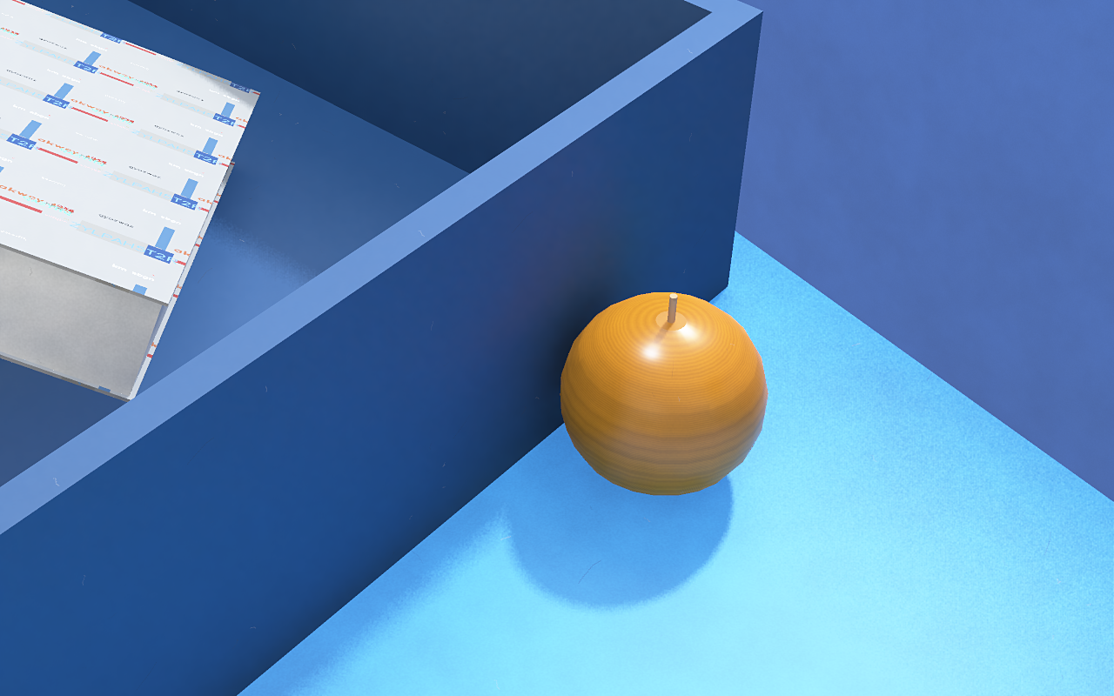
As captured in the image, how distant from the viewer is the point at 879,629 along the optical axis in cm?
57.7

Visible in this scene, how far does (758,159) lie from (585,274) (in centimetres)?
69.1

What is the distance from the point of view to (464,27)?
0.707 meters

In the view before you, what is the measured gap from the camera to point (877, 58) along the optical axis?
1.145 meters

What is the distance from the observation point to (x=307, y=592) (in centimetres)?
55.4

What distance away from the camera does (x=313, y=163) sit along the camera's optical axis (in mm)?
750

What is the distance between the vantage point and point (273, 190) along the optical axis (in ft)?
2.410

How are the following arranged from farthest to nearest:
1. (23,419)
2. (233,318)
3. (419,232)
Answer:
(233,318) > (23,419) > (419,232)

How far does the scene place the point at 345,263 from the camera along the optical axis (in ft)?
1.682

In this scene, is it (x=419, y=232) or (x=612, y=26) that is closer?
(x=419, y=232)

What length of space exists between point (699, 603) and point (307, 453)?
0.460ft

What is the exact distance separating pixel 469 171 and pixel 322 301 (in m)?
0.257

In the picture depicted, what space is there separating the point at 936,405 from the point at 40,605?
335 millimetres

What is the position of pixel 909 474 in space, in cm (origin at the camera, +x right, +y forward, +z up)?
(12.1, 63.0, -4.3)

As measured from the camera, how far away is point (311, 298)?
0.500m

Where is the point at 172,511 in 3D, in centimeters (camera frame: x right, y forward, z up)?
(-10.0, 48.1, -4.3)

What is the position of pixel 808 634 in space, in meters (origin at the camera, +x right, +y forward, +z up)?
(0.078, 0.574, -0.089)

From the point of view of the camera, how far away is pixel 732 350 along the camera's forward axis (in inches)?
23.11

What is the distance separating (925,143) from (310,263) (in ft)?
1.818

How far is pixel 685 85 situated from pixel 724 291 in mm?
119

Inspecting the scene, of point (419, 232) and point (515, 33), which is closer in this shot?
point (419, 232)

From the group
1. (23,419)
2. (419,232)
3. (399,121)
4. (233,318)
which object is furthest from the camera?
(399,121)

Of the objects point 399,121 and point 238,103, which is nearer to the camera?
point 238,103
